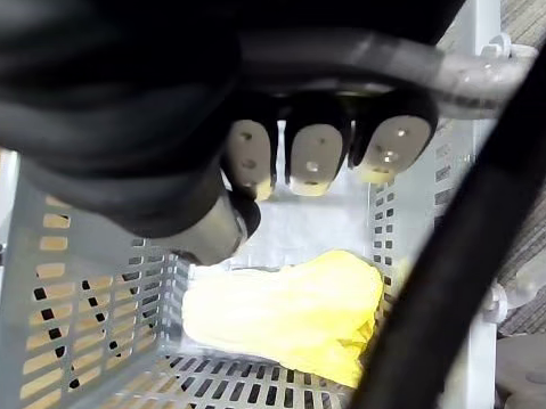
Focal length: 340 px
<question>For the spot at pixel <276, 231> and the basket handle seen at <352, 52>, which is farther from the camera?</question>
<answer>spot at pixel <276, 231></answer>
<question>Distance from the spot at pixel <179, 198> to the basket handle seen at <352, 52>? (Unit: mm) A rough figure will do. Just the number.</question>
<answer>44</answer>
<question>For this image, is the spot at pixel <88, 351> less than 400 mm away from the camera? (Y/N)</question>
<answer>Y</answer>
